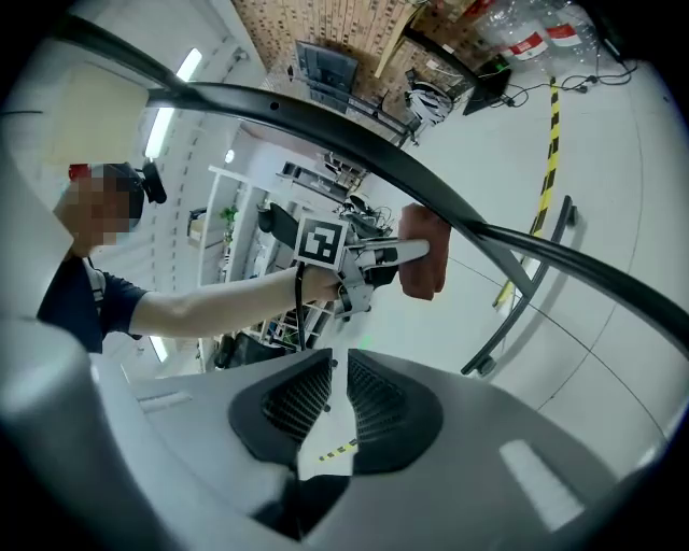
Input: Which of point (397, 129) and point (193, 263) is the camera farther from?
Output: Point (193, 263).
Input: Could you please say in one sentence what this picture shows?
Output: A fisheye view past a gripper's black, ridged fingers shows a person reaching out with a hand-worn device that has a square marker on it, next to a reddish-brown item.
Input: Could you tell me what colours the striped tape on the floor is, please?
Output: Yellow and black.
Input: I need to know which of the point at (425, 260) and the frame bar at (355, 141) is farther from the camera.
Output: The point at (425, 260).
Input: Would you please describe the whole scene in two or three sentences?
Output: The photo is a tilted wide-angle view of an indoor workspace with a pale floor, a brick-patterned wall, shelves and bright ceiling lights. A person on the left, whose face is blurred out, extends an arm fitted with a device towards a soft-looking reddish-brown item. Dark curved bars cross the view, and the black fingers of a gripper are in the foreground.
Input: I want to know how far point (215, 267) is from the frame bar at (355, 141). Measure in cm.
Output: 269 centimeters.
